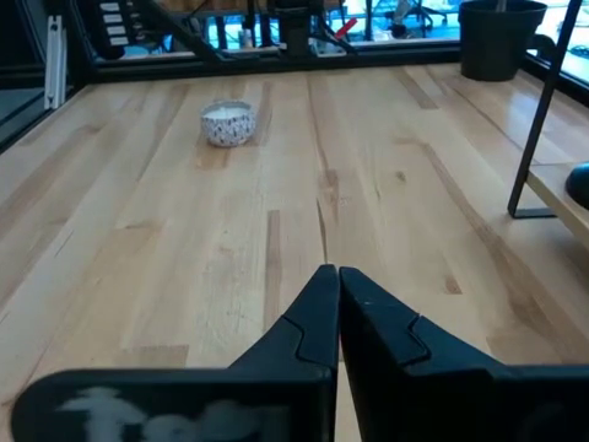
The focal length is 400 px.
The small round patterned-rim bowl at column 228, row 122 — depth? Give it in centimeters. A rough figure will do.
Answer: 44
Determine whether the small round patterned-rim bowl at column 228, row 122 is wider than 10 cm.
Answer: no
